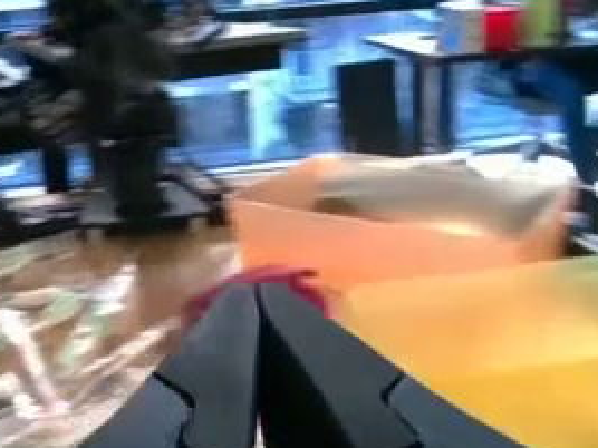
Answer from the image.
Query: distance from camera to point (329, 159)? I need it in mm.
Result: I'd say 805 mm.
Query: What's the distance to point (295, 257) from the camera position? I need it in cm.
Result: 62 cm, roughly.
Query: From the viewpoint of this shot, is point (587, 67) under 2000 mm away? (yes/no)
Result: No
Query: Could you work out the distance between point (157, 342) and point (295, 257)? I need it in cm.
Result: roughly 15 cm
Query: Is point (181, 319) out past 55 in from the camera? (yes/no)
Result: No
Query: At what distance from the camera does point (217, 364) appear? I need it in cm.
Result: The depth is 8 cm.
